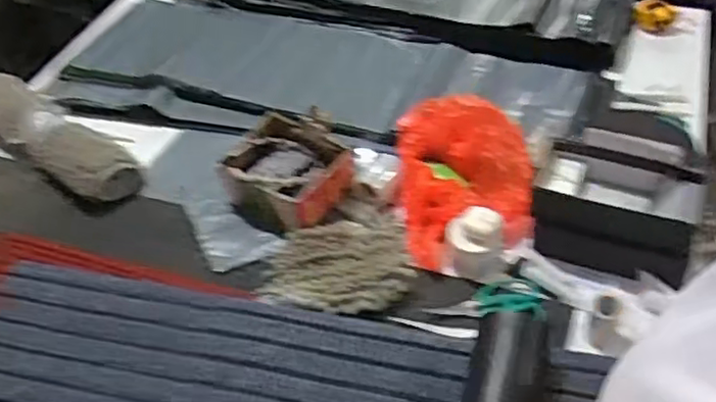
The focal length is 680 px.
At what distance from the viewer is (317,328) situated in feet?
2.618

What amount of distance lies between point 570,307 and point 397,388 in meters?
0.267

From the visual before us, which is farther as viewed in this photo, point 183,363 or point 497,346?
point 183,363

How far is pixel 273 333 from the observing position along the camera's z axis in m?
0.801

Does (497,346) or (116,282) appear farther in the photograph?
(116,282)

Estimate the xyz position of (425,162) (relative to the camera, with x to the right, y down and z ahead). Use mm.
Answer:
(102, -56, 1008)

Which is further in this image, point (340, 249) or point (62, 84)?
point (62, 84)

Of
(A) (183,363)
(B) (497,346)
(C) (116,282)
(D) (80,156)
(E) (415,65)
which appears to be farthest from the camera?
(E) (415,65)

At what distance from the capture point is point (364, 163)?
1.016 m

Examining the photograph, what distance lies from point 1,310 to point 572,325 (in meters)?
0.697

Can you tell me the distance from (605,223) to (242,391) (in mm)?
482

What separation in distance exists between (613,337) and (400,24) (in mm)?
703

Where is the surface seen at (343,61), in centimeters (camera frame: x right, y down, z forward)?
(-2.1, -24.9, 126.0)

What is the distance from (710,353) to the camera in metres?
0.277

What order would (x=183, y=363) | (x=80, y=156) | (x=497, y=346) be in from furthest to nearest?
(x=80, y=156) > (x=183, y=363) > (x=497, y=346)

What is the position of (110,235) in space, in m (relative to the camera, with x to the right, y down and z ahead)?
(-0.350, 0.052, 1.038)

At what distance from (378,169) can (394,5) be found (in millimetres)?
398

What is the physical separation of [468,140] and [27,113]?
70.5 cm

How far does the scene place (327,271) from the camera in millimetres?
894

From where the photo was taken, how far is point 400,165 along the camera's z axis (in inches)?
39.83

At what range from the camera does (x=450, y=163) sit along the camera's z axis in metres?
1.006

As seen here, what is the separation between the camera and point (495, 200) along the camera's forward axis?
958mm

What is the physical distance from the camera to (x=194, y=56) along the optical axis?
1299mm
